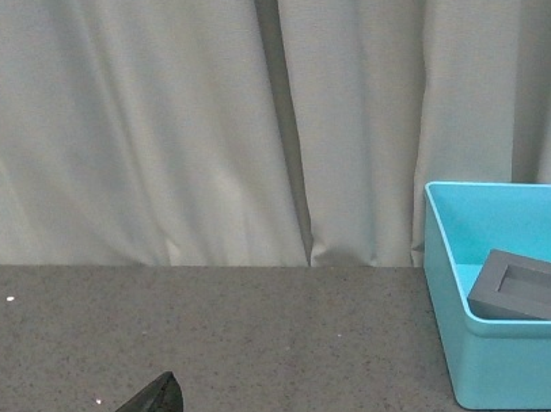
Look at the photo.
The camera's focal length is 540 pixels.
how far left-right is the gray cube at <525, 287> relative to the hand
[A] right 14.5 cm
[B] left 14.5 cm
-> A
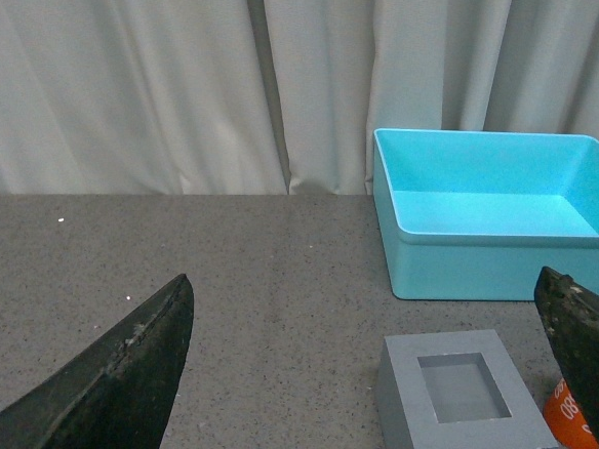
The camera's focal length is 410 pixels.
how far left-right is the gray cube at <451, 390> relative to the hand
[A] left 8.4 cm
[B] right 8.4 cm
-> B
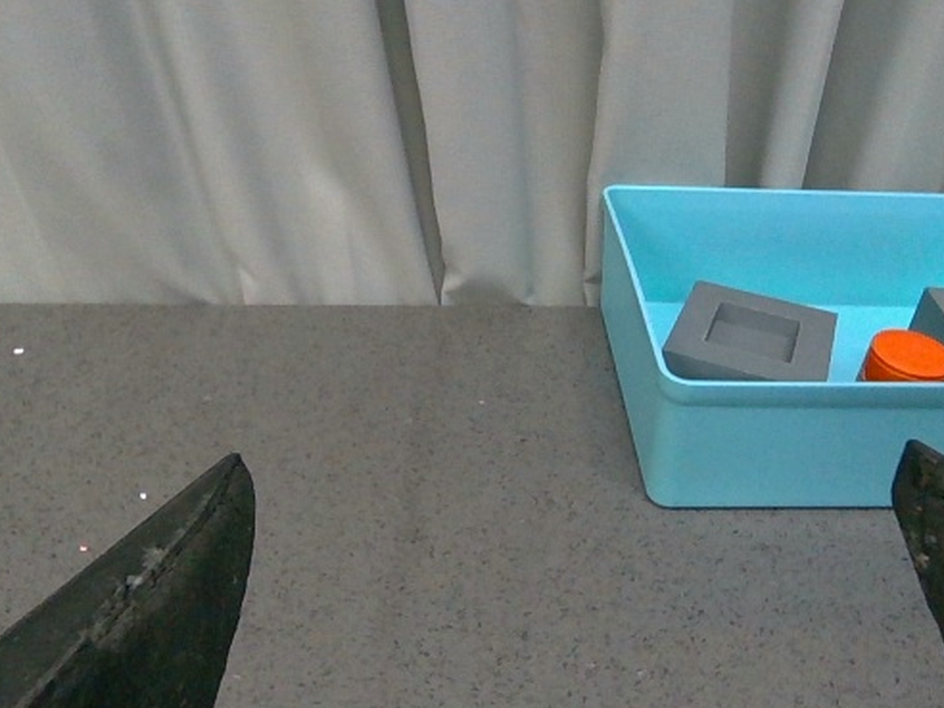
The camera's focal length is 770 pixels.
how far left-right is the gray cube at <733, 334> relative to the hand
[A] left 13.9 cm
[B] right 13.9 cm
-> B
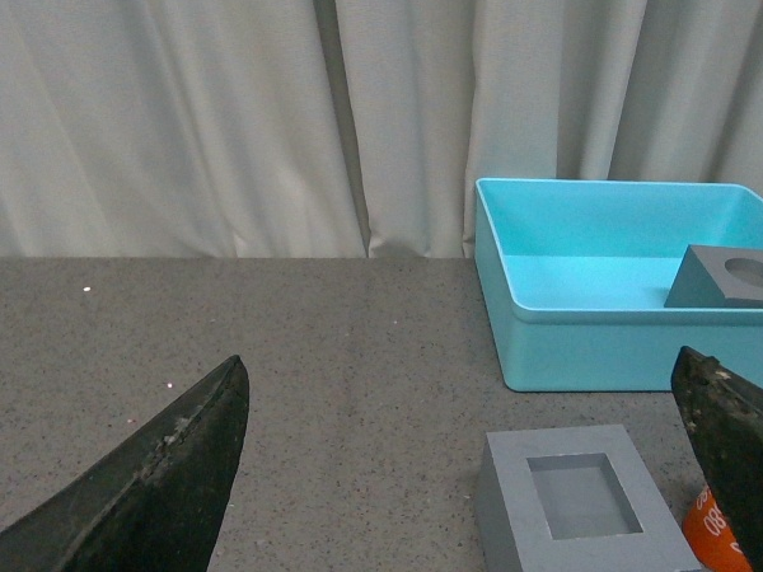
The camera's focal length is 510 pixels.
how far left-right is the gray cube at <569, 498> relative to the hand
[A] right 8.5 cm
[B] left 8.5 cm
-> A
